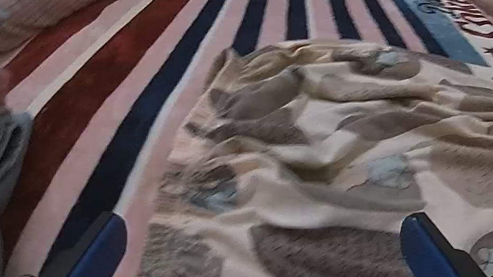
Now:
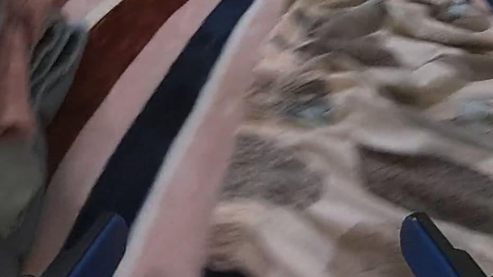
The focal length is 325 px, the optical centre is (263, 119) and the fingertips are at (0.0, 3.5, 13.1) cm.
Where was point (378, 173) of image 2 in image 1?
[280, 250]
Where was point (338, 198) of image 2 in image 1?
out of view
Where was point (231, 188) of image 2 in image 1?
[144, 274]
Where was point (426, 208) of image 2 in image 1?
out of view
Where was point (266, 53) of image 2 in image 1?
[179, 141]
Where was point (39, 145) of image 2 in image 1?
out of view
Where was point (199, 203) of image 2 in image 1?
out of view
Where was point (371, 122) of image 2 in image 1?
[275, 202]
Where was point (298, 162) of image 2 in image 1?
[199, 248]
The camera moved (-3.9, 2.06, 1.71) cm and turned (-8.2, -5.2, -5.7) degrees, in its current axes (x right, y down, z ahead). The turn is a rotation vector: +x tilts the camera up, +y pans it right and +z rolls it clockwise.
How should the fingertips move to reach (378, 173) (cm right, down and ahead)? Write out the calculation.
In image 1: (280, 250)
Lens distortion: too large to triangulate
Depth by eye: about 14.9 cm
Right of the camera: about 5.6 cm
Down from the camera: about 2.6 cm
From the fingertips = (right, down, depth) - fingertips = (5.6, 2.6, 14.9) - (0.0, 3.5, 13.1) = (5.6, -0.9, 1.8) cm
Is that point where the fingertips would close? no
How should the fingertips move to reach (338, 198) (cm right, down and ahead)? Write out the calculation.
In image 1: out of view, so can't triangulate
Depth by eye: about 13.6 cm
Right of the camera = (x - centre x) * depth / focal length = (338 - 263) * 13.6 / 325 = 3.1 cm
Down from the camera = (y - centre y) * depth / focal length = (198 - 119) * 13.6 / 325 = 3.3 cm
From the fingertips = (right, down, depth) - fingertips = (3.1, 3.3, 13.6) - (0.0, 3.5, 13.1) = (3.1, -0.2, 0.5) cm
Is that point where the fingertips would close? maybe
